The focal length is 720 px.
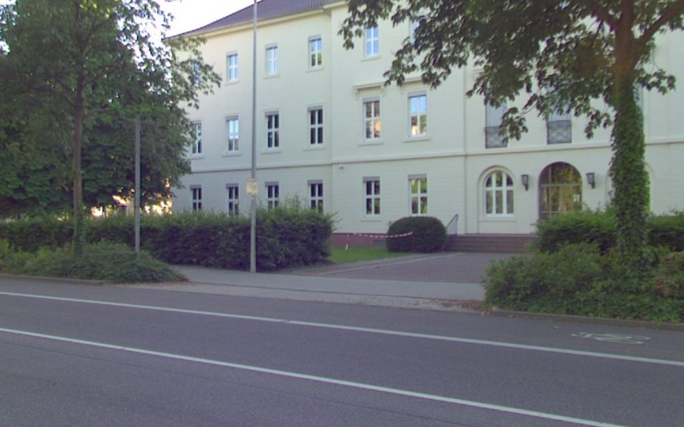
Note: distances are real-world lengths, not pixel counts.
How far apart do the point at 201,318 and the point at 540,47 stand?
22.2 ft

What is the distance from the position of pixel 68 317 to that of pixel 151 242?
14021 millimetres

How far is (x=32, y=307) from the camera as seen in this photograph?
39.6 feet

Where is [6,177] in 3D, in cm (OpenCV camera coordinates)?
(-1507, -157, 3058)

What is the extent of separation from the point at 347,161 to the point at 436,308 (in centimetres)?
2577

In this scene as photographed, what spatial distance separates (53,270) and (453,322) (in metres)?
11.9

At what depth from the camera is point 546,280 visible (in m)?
13.1

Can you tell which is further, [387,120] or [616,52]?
[387,120]

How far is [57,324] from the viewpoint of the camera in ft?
33.2

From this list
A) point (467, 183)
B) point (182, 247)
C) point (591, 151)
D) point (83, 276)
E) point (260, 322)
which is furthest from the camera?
point (467, 183)

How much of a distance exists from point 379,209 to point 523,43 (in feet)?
82.3

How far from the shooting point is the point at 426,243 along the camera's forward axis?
3109 centimetres

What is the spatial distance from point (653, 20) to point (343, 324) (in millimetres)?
9039

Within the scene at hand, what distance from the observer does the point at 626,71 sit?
41.1ft

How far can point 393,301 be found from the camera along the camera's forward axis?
48.8ft

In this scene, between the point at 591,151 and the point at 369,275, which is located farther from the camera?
the point at 591,151

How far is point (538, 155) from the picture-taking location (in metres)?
33.8

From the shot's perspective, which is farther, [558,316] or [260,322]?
[558,316]

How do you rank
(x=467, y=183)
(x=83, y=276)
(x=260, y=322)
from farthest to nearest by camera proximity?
(x=467, y=183), (x=83, y=276), (x=260, y=322)

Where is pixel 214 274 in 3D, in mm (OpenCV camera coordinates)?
(-3923, 1824, 21803)

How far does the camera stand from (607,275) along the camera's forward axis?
1289cm

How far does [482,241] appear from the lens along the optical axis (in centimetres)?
3255

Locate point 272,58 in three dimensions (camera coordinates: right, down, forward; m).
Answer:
(-4.15, -8.96, 42.38)
